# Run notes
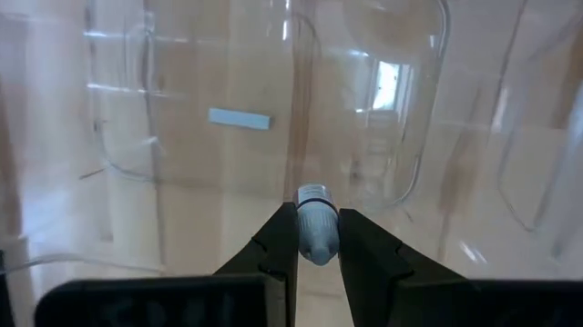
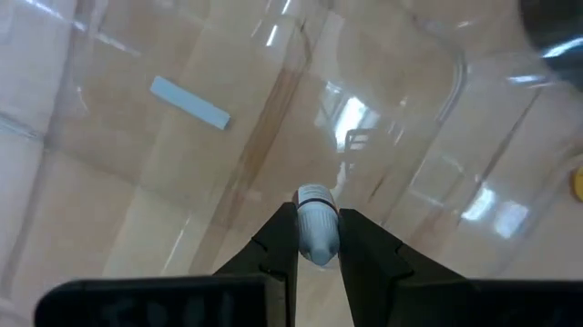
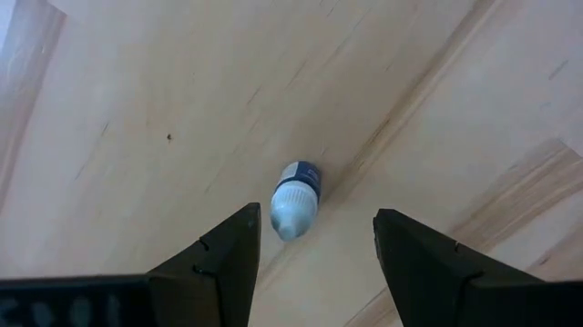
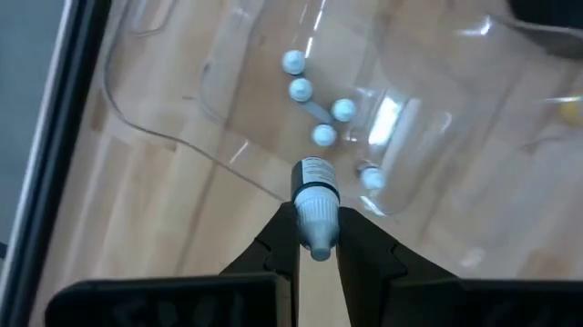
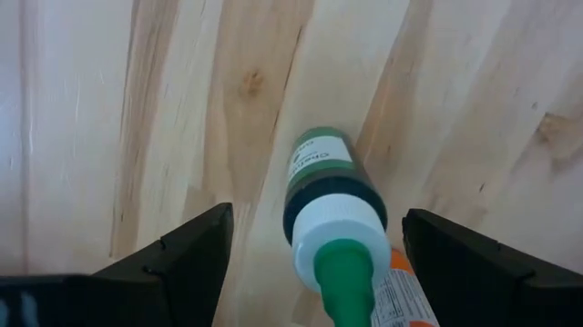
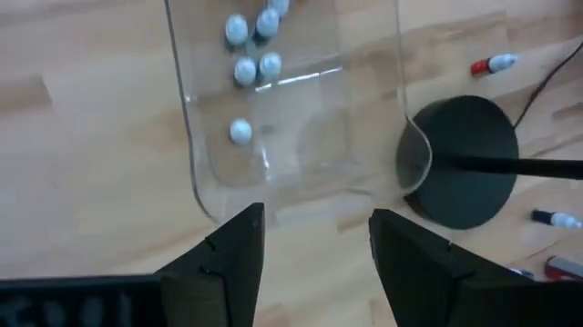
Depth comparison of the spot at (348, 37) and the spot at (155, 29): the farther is the spot at (348, 37).
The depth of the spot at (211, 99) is 27 centimeters.
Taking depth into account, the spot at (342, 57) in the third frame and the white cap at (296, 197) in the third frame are 6 centimeters apart.
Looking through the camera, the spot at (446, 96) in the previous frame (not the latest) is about 15 centimeters away.
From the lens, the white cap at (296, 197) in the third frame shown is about 10 centimeters away.
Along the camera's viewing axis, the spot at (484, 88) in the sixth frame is 36 centimeters out.
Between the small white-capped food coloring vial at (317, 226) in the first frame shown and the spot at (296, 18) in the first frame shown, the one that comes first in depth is the small white-capped food coloring vial at (317, 226) in the first frame shown.
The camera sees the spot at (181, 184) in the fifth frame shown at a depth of 18 centimeters.
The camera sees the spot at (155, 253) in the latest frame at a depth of 27 centimeters.
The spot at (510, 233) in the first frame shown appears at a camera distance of 20 centimeters.
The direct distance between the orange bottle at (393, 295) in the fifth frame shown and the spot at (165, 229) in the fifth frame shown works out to 14 centimeters.
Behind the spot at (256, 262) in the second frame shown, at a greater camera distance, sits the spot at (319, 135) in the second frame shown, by 9 centimeters.
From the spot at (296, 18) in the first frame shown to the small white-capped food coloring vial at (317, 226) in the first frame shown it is 14 centimeters.
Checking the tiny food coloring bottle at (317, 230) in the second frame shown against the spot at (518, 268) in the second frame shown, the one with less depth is the tiny food coloring bottle at (317, 230) in the second frame shown.
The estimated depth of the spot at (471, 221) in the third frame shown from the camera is 13 centimeters.
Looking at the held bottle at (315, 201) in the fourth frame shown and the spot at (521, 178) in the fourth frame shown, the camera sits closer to the held bottle at (315, 201) in the fourth frame shown.
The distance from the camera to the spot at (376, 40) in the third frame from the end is 25 centimeters.
